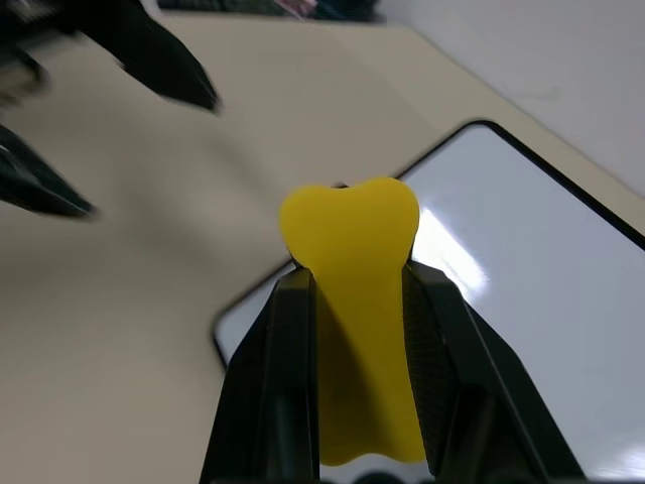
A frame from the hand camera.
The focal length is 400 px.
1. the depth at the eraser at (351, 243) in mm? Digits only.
97
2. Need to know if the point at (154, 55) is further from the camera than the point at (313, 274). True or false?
True.
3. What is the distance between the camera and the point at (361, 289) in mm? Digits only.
97
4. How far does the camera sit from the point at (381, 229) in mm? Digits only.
97
